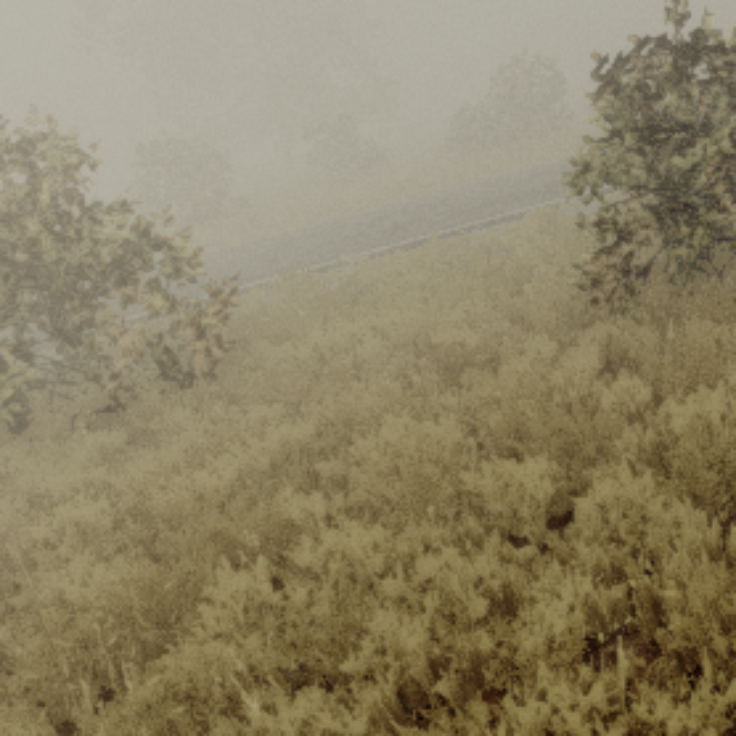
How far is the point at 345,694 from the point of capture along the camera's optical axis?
14.8 feet

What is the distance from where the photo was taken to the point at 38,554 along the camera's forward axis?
7.29m

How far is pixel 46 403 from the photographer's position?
10.9 m

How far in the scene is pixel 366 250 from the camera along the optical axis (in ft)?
56.3

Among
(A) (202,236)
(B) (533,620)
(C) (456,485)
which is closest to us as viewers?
(B) (533,620)

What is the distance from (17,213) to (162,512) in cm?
512

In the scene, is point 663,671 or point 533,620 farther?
point 533,620

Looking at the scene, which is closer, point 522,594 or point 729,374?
point 522,594

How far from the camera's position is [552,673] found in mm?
3945

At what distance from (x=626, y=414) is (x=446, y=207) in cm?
1335

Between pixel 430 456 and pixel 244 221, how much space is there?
918 inches

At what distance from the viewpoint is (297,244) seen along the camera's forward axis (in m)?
19.7

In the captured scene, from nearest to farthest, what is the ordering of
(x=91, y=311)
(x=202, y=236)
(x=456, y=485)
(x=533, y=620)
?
(x=533, y=620) → (x=456, y=485) → (x=91, y=311) → (x=202, y=236)

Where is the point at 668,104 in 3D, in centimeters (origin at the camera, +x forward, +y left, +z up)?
(808, -305, 268)

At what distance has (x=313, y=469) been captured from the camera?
7919 mm

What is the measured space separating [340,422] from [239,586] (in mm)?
2970

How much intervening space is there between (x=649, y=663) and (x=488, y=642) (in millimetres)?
850

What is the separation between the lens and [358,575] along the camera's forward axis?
17.7 ft

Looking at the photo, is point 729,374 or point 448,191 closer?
point 729,374

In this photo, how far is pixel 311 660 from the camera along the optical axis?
479 centimetres

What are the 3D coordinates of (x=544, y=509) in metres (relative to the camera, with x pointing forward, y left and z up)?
(5.53, -1.19, -0.94)
